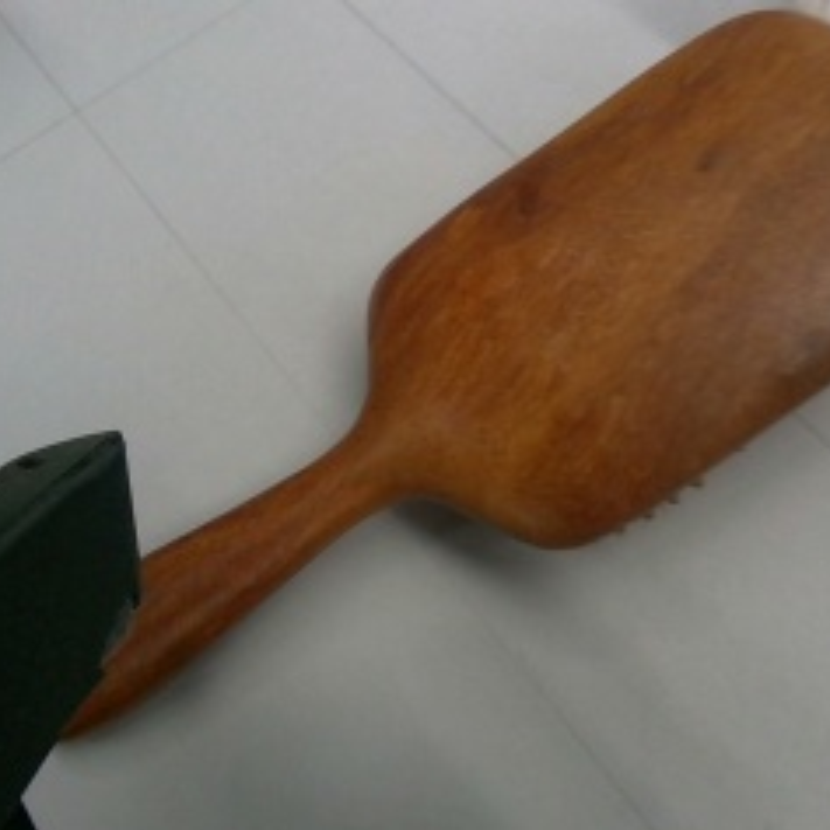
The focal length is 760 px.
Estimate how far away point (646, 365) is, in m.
0.151
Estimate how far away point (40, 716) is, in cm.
7.1
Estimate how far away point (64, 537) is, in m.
0.075
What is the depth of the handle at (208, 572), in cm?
17.1
